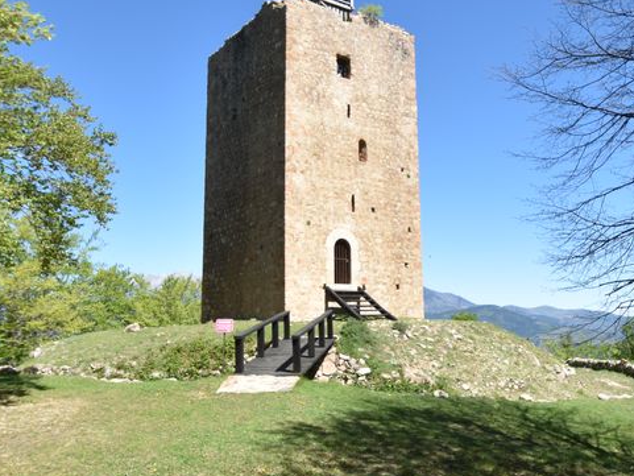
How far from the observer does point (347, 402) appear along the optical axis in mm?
10972

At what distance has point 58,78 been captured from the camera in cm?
1715

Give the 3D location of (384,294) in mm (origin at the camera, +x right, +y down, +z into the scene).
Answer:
(2449, 1873, 19812)

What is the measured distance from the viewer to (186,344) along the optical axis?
15.2 metres

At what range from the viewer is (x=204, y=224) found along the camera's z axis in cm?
2289

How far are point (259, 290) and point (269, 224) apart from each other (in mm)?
2196

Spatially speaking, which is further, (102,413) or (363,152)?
(363,152)

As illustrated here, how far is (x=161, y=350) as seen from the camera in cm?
1531

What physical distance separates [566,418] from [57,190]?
11.0 metres

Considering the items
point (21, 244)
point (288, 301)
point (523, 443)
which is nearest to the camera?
point (523, 443)

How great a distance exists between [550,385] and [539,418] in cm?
361

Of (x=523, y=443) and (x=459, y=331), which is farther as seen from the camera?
(x=459, y=331)

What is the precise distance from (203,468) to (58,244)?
7.47 meters

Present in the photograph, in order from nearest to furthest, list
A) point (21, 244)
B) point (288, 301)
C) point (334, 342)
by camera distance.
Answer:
1. point (21, 244)
2. point (334, 342)
3. point (288, 301)

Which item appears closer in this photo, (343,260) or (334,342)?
(334,342)

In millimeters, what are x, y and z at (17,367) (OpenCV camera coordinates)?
(-7838, 3364, 16897)

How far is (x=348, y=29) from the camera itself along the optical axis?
19861 mm

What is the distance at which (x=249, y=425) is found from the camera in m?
9.04

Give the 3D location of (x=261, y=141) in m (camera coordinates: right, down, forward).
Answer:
(-1.71, -3.31, 19.58)

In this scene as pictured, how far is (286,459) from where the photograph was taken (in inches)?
298

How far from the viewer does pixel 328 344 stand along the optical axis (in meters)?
14.5

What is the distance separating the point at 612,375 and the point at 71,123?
17887mm

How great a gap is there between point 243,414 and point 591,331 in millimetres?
5876
